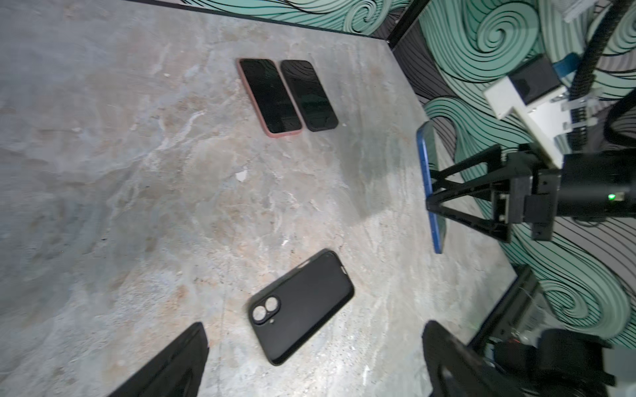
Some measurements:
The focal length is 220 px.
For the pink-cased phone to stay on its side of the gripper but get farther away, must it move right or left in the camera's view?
left

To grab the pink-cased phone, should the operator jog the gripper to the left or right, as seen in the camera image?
left

